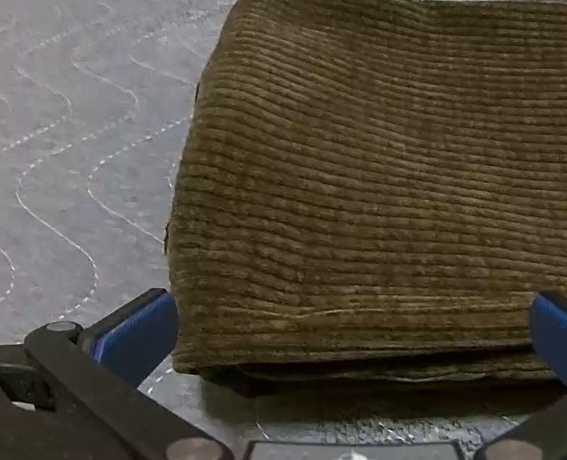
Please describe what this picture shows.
A folded piece of ribbed brown fabric lies on a grey surface with wavy stitching, with an open black gripper with blue pads in front of it.

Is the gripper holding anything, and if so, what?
Nothing; its jaws are open

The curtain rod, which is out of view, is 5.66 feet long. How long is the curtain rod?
The curtain rod is 5.66 feet long.

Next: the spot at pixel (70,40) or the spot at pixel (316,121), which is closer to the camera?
The spot at pixel (316,121), I think.

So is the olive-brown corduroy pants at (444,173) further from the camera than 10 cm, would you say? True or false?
True.

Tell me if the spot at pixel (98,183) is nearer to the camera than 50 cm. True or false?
True.

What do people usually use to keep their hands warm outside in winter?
Gloves or mittens

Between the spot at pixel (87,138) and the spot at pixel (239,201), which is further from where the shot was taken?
Probably the spot at pixel (87,138).

